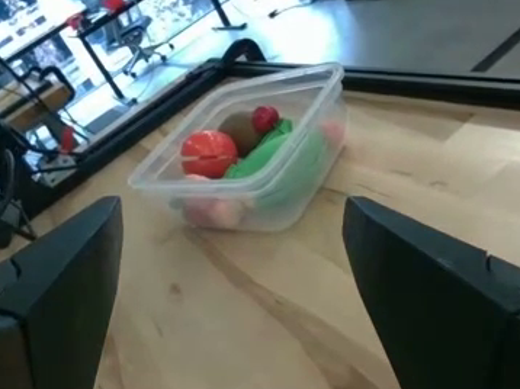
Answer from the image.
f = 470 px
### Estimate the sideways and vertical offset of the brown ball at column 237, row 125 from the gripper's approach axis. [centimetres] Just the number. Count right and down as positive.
(2.3, 10.2)

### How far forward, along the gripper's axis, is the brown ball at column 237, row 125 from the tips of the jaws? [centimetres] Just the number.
36.4

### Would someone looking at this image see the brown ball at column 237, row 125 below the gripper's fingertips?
no

